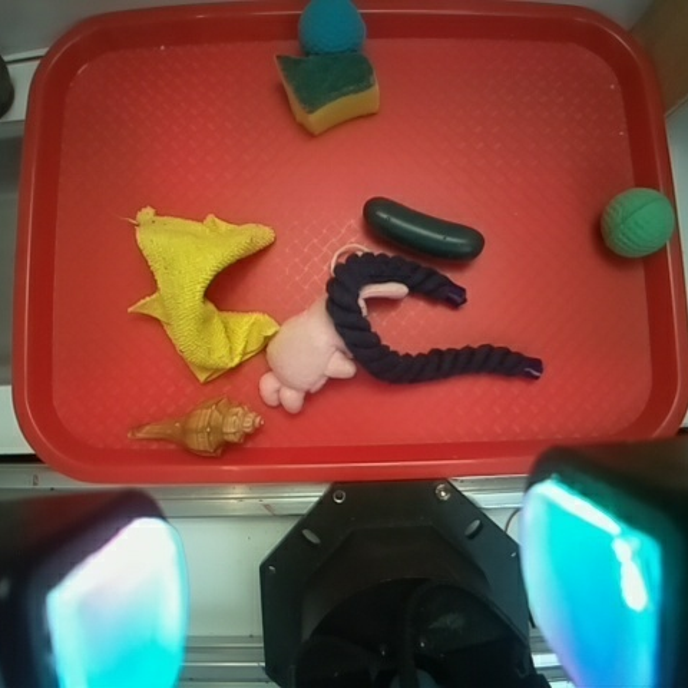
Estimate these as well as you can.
required jaw opening for the green ball ... 0.041 m
camera range to the tray ... 0.279 m
